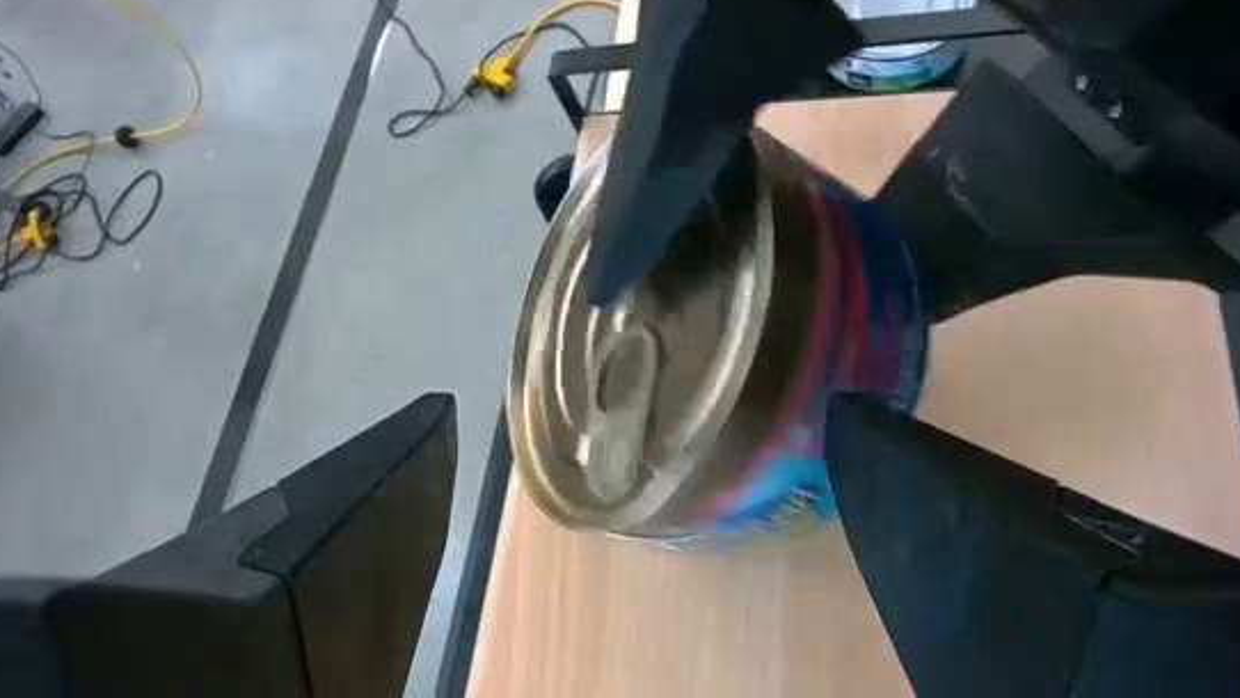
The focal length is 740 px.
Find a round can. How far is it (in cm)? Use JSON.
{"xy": [673, 385], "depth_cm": 13.2}
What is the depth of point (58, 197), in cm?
212.7
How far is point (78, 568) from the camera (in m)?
1.552
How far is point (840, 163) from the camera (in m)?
0.254
